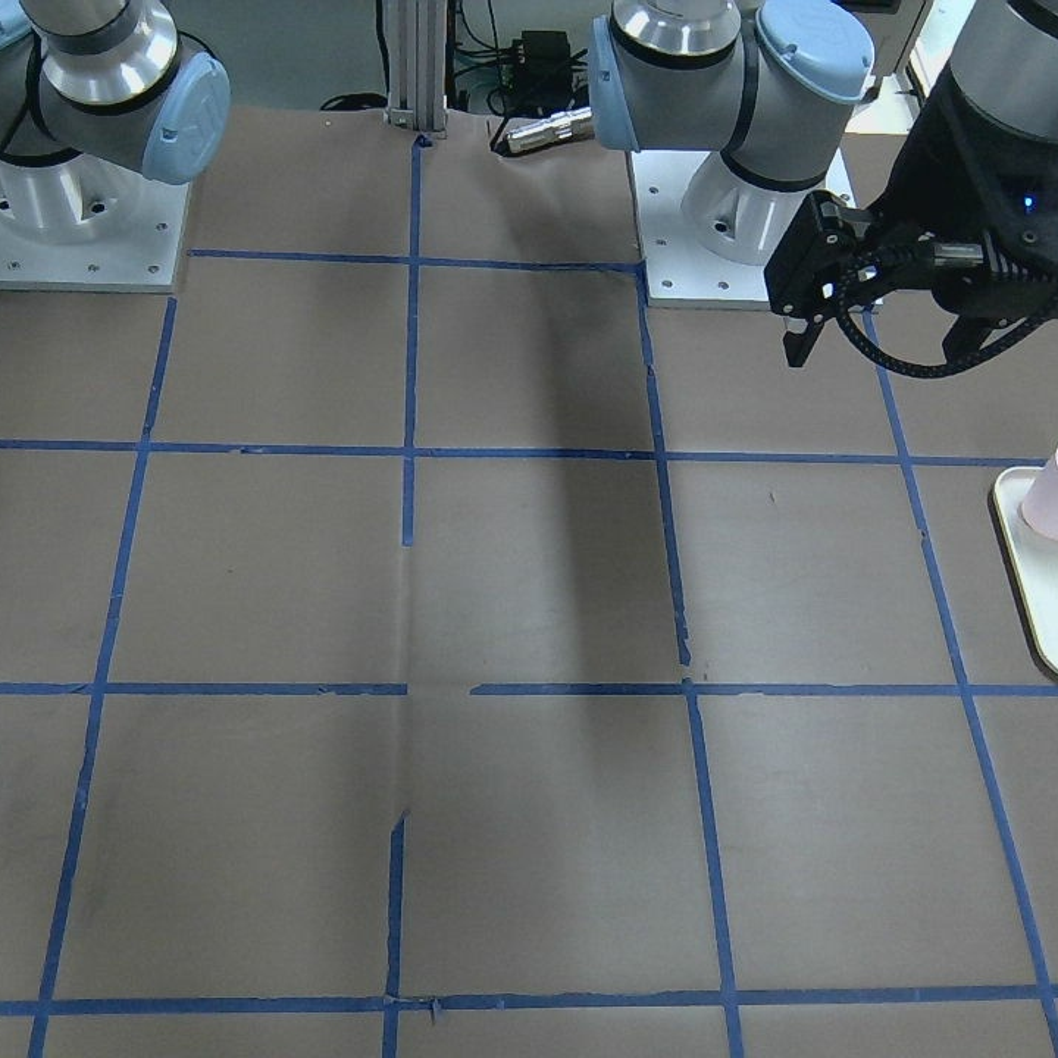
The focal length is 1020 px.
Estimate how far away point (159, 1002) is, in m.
0.727
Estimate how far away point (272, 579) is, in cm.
90.0
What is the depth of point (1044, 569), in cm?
93.9
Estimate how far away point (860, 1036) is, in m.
0.739
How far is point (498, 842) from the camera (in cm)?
79.5
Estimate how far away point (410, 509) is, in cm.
94.0
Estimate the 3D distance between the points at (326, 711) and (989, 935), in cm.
53.9
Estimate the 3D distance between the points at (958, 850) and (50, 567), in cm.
79.0
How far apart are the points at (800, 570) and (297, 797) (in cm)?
48.1
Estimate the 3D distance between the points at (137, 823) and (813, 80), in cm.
85.9
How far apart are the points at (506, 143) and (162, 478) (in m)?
0.556
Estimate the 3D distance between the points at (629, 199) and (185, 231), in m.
0.487
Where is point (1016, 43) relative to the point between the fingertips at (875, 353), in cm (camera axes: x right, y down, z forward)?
-1.7, -8.4, -18.4
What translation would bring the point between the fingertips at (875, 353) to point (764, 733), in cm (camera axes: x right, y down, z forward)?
1.4, 26.5, 27.9
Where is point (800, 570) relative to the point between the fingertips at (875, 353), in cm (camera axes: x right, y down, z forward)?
6.7, 13.3, 35.6
